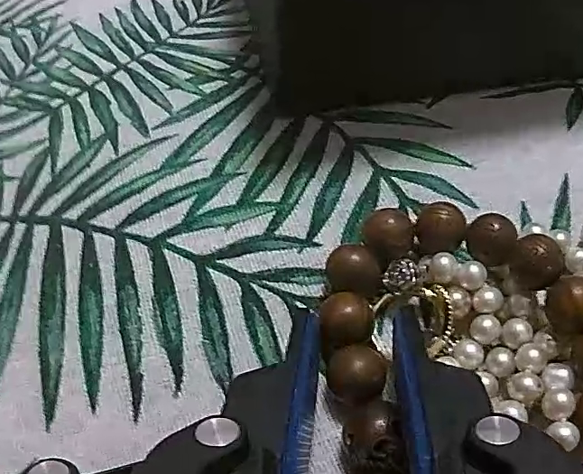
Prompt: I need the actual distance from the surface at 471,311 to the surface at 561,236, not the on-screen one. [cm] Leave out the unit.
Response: 4.6

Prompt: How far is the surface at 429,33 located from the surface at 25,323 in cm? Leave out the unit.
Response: 14.2

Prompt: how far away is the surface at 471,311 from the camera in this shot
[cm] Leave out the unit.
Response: 12.8

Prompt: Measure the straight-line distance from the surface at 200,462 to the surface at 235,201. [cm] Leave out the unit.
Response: 9.3

